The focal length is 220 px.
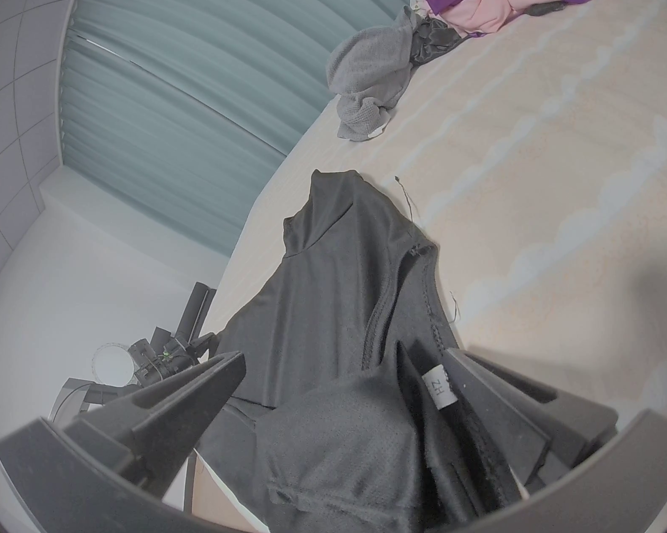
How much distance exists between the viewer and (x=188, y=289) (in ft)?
7.281

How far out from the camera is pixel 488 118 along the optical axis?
0.419ft

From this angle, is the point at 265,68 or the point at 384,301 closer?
the point at 384,301

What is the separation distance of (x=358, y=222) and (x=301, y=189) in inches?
13.62

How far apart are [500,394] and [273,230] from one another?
1.777ft

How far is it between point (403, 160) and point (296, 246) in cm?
19.0

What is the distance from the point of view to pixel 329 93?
1.168 m

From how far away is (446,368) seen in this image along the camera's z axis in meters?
0.096

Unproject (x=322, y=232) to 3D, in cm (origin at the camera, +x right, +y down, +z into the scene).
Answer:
(-1.4, -4.3, 26.9)

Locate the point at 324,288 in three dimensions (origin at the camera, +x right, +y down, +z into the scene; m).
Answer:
(-0.009, 0.022, 0.217)

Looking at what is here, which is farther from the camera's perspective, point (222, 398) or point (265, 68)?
point (265, 68)

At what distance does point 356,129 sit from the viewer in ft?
0.941

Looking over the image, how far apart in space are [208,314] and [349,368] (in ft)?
3.382

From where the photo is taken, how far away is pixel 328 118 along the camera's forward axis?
0.721 metres

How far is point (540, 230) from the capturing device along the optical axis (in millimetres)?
82

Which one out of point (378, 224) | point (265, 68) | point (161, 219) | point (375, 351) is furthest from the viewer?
point (161, 219)

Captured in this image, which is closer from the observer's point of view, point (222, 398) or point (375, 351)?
point (222, 398)

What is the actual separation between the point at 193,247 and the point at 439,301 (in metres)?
2.854

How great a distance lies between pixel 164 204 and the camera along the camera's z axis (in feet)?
6.338

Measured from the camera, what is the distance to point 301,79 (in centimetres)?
109.6

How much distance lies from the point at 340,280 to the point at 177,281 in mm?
2634

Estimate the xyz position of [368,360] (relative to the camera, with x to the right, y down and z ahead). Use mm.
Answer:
(23, 62, 138)

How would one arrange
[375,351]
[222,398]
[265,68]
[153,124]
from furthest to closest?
[153,124], [265,68], [375,351], [222,398]
